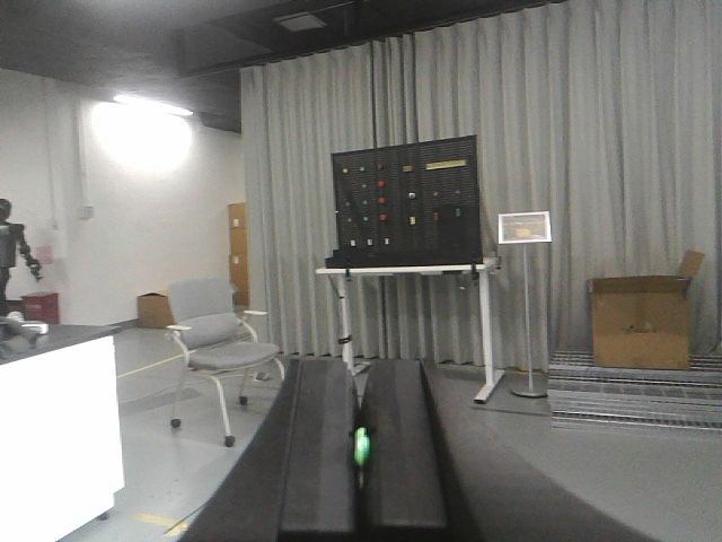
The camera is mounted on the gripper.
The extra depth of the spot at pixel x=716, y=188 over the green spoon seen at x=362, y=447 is 3.08 metres.
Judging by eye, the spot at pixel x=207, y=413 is 3.26 metres from the camera.
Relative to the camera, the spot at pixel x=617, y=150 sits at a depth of 3.40 metres.
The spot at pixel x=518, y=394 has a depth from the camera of 3.23 metres.
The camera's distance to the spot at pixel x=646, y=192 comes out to 3.36 metres.
